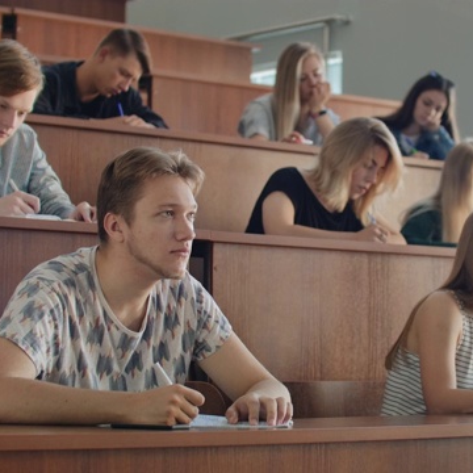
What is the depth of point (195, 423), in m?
1.91
